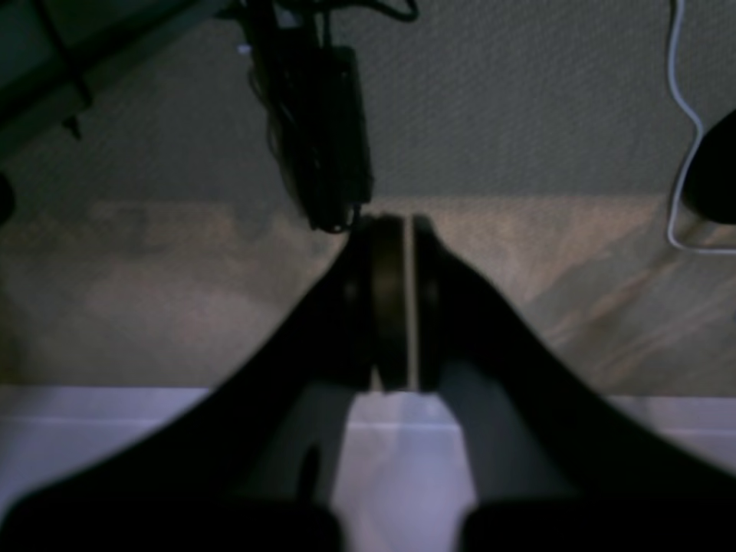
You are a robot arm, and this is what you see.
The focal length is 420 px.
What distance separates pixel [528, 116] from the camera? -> Pixel [528, 116] is at a depth of 48.4 centimetres.
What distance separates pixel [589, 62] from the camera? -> Pixel [589, 62] is at a depth of 43.9 centimetres.
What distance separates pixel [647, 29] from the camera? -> Pixel [647, 29] is at a depth of 41.2 centimetres.
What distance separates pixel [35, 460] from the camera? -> Pixel [35, 460] is at a depth of 103.0 centimetres.
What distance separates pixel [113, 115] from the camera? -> Pixel [113, 115] is at a depth of 53.2 centimetres.
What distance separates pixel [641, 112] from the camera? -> Pixel [641, 112] is at a depth of 46.8 centimetres.
